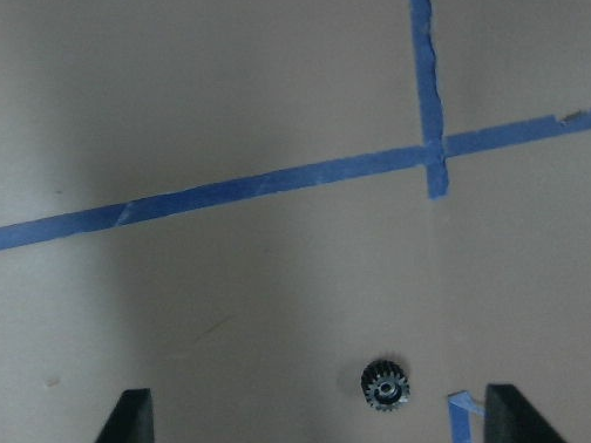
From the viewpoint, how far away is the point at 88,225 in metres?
0.236

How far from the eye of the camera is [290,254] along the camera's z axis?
0.249m

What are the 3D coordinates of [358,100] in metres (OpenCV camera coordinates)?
(0.027, -0.052, 0.232)

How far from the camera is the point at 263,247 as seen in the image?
0.246 meters

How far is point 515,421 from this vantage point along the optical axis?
0.130m

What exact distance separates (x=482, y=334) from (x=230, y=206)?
137 millimetres

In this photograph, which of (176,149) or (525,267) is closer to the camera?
(176,149)

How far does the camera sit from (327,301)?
0.843 feet

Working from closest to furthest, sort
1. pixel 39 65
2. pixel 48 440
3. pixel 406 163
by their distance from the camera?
pixel 39 65, pixel 406 163, pixel 48 440

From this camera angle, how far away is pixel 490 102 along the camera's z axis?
238 millimetres

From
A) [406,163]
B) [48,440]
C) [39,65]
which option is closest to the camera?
[39,65]

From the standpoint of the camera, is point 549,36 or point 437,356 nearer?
point 549,36

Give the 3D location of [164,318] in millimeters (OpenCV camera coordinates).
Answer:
(-61, 45, 251)

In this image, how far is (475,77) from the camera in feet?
0.768

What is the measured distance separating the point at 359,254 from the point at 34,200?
146 millimetres

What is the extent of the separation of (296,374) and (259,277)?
0.054 m

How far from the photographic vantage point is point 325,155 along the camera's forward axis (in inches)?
9.33

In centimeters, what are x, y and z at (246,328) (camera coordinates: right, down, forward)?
(-2.3, 5.0, 25.7)

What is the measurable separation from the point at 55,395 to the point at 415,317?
0.575ft

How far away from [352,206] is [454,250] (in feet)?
0.174

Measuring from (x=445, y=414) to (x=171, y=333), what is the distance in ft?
0.467

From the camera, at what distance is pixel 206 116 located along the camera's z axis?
0.747 ft
